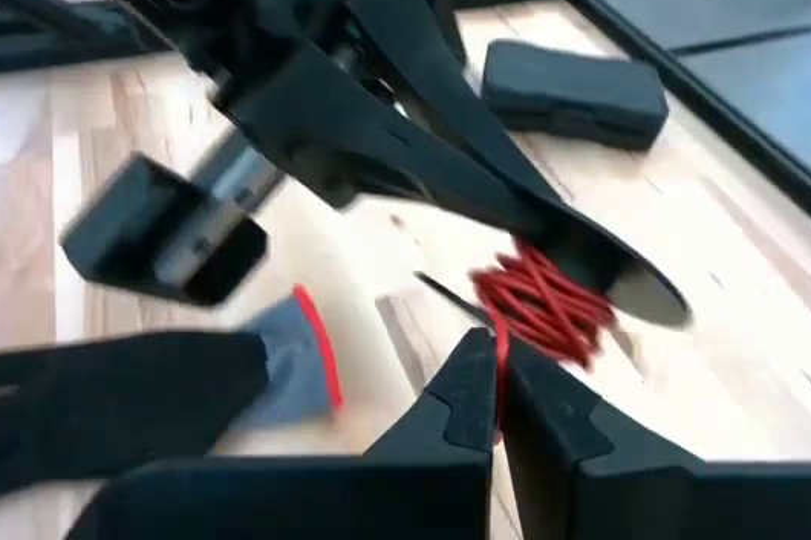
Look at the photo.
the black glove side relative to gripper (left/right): Left
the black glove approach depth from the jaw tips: 115 mm
